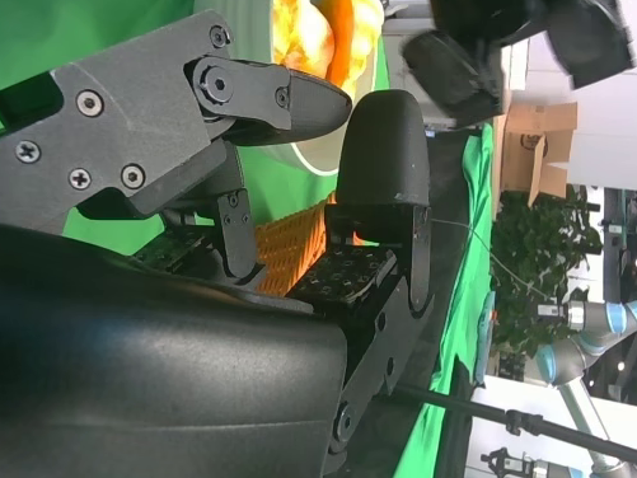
(1) Point to the leafy plant, then give the depth in meters. If something is missing from the image, reply "N/A".
Solution: column 533, row 262, 4.37m
(2) For this image, is the spot at pixel column 487, row 314 less than 3m away from the camera?
Solution: yep
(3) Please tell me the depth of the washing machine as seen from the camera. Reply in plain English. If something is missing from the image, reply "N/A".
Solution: N/A
(4) Can you tell me whether the spot at pixel column 158, row 417 or the cardboard box is closer to the camera? Reply in plain English. If something is missing from the image, reply "N/A".
Solution: The spot at pixel column 158, row 417 is closer to the camera.
(5) What's farther from the viewpoint: the spot at pixel column 589, row 136 or the spot at pixel column 631, row 394? Reply in plain English.
Solution: The spot at pixel column 631, row 394 is the more distant one.
